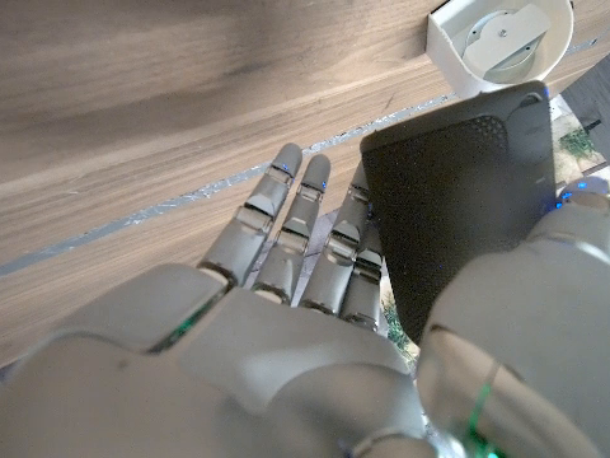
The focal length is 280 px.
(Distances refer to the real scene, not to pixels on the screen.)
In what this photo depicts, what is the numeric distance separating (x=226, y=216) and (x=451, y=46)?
0.924 feet

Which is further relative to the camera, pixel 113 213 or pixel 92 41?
pixel 113 213

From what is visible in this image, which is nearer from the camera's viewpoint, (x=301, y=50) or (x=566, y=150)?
(x=301, y=50)

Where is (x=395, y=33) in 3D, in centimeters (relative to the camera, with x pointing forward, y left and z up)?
(22.0, -7.2, 14.1)

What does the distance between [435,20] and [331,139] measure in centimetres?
13.7

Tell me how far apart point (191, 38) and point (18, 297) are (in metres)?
0.291

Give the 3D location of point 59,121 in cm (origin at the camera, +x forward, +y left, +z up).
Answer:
(16.5, 12.5, 5.1)

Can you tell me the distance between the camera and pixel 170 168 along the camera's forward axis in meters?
0.237

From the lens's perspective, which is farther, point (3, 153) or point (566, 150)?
point (566, 150)

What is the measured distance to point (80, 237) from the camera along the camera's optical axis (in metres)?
0.259

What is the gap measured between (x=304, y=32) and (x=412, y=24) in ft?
0.321

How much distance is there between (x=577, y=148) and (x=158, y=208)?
3.433 feet

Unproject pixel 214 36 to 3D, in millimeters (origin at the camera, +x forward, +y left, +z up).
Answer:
(161, 47, 94)

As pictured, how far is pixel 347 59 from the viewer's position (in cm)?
22.0

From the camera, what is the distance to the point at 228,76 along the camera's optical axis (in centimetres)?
18.7

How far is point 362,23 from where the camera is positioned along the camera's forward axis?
19.7cm

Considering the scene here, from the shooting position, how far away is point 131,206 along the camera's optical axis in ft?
0.840

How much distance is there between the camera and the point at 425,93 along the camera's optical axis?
0.327m

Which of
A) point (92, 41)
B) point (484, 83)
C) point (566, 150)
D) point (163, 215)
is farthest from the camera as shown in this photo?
point (566, 150)

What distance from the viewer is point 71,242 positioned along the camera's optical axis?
261 millimetres

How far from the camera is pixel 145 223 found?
28.7cm

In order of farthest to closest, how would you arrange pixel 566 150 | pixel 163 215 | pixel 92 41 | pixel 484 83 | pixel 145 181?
pixel 566 150, pixel 163 215, pixel 145 181, pixel 484 83, pixel 92 41

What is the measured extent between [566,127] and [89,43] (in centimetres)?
106.1
